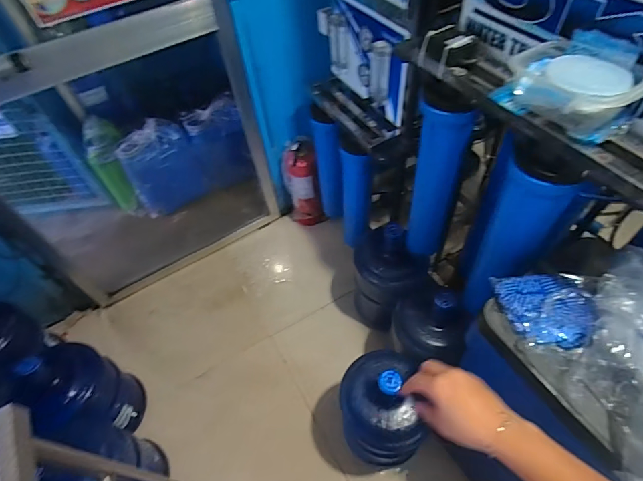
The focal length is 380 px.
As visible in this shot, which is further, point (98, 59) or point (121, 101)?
point (121, 101)

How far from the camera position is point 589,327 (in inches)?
23.58

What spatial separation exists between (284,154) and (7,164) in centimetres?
137.6

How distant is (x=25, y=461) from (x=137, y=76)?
190.6cm

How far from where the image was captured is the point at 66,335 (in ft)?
5.32

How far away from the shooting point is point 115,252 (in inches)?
68.92

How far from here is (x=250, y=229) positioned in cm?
184.3

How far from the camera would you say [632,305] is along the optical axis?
538 millimetres

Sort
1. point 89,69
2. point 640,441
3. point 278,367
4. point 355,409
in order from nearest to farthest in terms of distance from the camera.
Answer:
point 640,441 → point 355,409 → point 89,69 → point 278,367

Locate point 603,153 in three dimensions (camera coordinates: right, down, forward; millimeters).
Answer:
(406, -125, 541)

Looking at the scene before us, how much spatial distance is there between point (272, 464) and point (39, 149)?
72.66 inches

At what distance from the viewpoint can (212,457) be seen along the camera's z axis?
1.32 meters

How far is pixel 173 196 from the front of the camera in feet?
6.58

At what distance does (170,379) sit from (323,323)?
629mm

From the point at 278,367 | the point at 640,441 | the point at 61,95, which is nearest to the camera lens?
the point at 640,441

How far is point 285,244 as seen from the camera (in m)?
1.81

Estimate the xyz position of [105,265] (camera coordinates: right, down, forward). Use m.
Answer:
(-0.965, 0.112, 1.683)

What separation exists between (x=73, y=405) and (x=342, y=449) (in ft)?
2.76

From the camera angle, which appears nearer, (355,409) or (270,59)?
(355,409)

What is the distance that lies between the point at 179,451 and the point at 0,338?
702 mm

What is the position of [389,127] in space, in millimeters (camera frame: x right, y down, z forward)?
(204, -340, 1128)

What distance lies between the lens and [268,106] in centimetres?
142.6

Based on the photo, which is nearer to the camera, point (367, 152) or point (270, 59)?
point (367, 152)
